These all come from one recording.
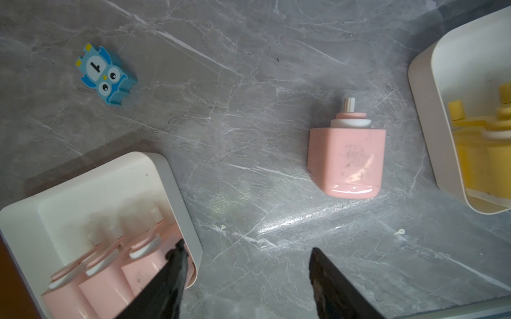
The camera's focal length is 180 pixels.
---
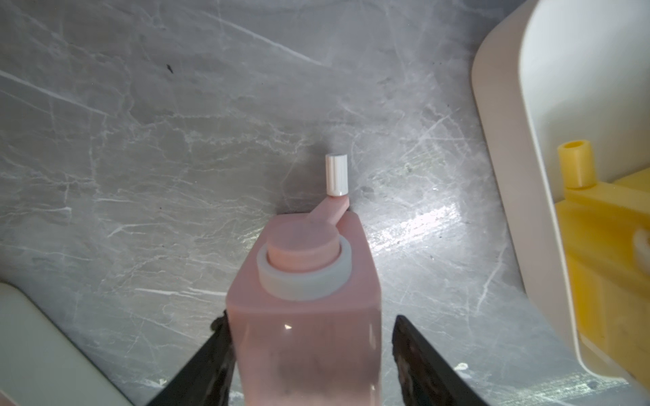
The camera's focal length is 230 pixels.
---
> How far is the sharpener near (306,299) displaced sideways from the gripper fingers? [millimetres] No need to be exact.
Left: 4 millimeters.
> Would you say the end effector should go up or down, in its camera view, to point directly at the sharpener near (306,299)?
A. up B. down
A
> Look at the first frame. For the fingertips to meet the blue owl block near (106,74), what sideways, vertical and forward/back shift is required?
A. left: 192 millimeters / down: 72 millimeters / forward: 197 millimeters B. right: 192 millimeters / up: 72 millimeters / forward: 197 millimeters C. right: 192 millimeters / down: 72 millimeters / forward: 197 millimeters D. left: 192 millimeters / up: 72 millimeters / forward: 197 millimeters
D
